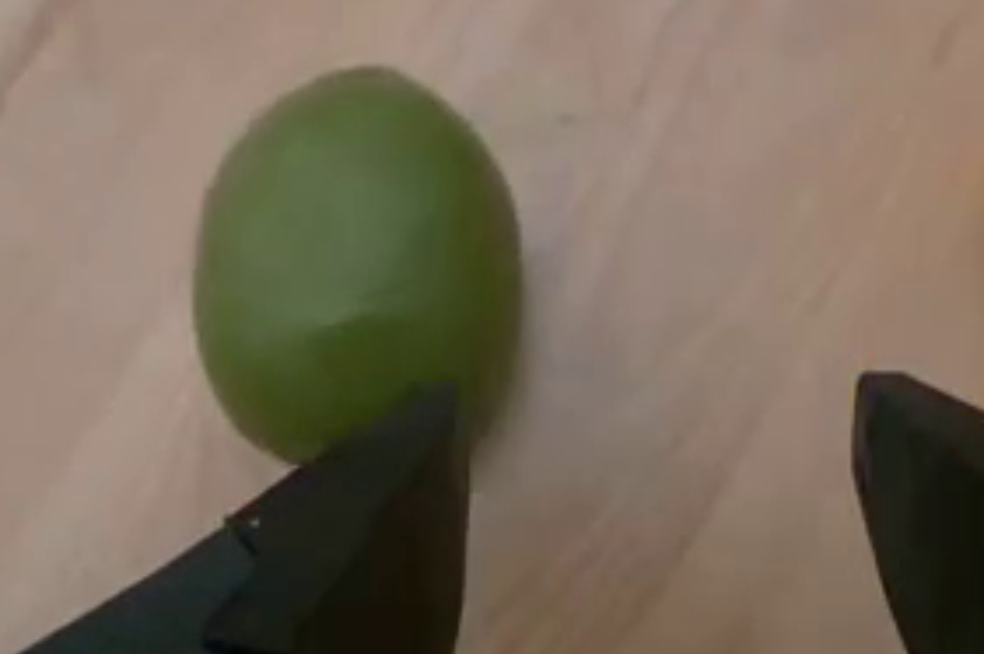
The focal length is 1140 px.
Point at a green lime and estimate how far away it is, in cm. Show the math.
Location: (355, 257)
Opposite edges: (195, 280), (519, 242)
Apparent size = √((519 − 195)² + (280 − 242)²) = 326 px
Physical size ≈ 4.5 cm
Distance from the camera = focal length × physical size / apparent size = 1140 × 4.5 / 326 = 15.7 cm
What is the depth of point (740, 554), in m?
0.183
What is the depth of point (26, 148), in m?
0.197
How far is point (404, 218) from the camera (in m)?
0.155
